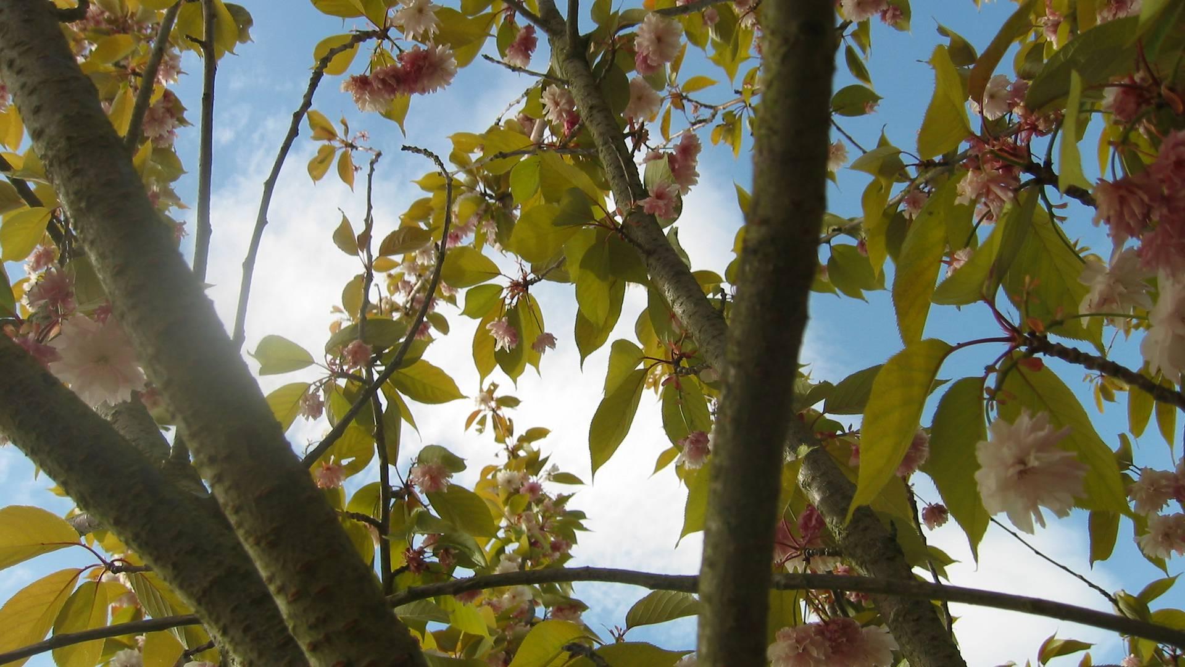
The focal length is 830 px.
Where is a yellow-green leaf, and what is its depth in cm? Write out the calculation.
Location: (895, 414)
Edge pixels: (850, 516), (928, 338)
Size in the image = √((928 − 850)² + (516 − 338)²) = 194 px
Physical size ≈ 8.6 cm
Distance = focal length × physical size ÷ size in the image = 830 × 8.6 ÷ 194 = 36.8 cm
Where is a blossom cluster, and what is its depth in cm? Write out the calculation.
Location: (832, 645)
Edge pixels: (769, 647), (896, 643)
Size in the image = √((896 − 769)² + (647 − 643)²) = 127 px
Physical size ≈ 7.9 cm
Distance = focal length × physical size ÷ size in the image = 830 × 7.9 ÷ 127 = 51.6 cm
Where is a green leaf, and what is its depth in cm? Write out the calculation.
Location: (960, 456)
Edge pixels: (955, 382), (977, 558)
Size in the image = √((977 − 955)² + (558 − 382)²) = 177 px
Physical size ≈ 8.4 cm
Distance = focal length × physical size ÷ size in the image = 830 × 8.4 ÷ 177 = 39.4 cm
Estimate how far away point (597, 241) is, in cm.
60.5
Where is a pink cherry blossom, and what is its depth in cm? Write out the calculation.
Location: (1027, 470)
Edge pixels: (1002, 418), (1044, 525)
Size in the image = √((1044 − 1002)² + (525 − 418)²) = 115 px
Physical size ≈ 5.0 cm
Distance = focal length × physical size ÷ size in the image = 830 × 5.0 ÷ 115 = 36.1 cm
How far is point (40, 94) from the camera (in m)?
0.395
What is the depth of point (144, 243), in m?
0.363
